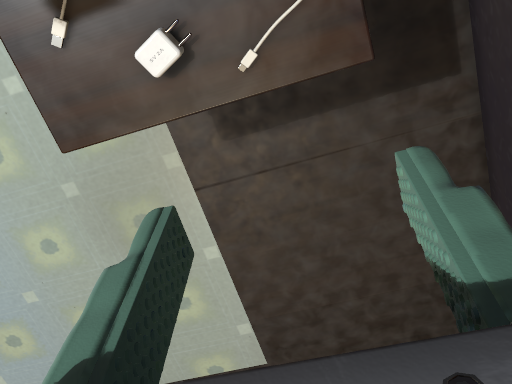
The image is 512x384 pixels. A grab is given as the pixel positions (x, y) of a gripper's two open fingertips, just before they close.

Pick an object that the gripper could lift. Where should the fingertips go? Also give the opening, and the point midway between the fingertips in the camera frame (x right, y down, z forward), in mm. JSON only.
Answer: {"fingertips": [[147, 24], [186, 65]], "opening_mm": 58, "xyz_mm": [-98, -161, 528]}

